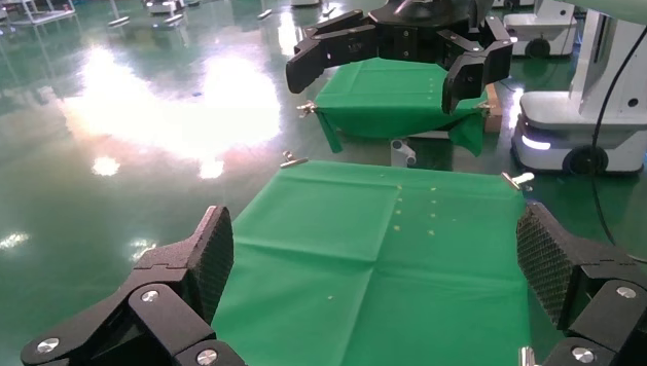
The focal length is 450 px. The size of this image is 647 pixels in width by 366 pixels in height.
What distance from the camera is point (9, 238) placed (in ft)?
6.461

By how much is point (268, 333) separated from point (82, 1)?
663.8cm

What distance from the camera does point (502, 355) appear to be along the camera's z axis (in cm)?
64.7

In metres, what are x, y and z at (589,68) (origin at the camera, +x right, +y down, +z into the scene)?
(0.981, -0.423, 1.602)

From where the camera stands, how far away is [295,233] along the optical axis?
0.891 meters

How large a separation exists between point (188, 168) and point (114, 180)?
1.210 feet

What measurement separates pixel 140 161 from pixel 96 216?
494 millimetres

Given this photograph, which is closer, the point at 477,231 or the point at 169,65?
the point at 477,231

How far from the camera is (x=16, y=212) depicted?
2135mm

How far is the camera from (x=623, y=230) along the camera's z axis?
157.0 cm

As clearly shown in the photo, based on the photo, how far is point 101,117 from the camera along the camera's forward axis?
2989 mm

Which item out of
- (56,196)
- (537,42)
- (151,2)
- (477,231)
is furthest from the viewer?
(151,2)

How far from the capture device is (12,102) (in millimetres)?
3245

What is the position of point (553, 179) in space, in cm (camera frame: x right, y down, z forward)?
(101.4, -1.6, 191.5)

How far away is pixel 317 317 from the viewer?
0.714 metres

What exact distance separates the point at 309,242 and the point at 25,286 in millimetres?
1418

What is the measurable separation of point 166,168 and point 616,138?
7.002ft

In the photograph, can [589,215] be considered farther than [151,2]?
No

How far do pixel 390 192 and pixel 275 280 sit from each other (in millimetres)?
359

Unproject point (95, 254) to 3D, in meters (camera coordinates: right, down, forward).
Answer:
(-0.939, 0.296, 1.878)

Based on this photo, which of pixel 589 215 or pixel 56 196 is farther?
pixel 56 196

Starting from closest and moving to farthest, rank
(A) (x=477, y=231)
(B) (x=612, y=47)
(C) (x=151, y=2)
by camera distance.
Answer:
(A) (x=477, y=231)
(B) (x=612, y=47)
(C) (x=151, y=2)

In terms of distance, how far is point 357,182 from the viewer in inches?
41.39
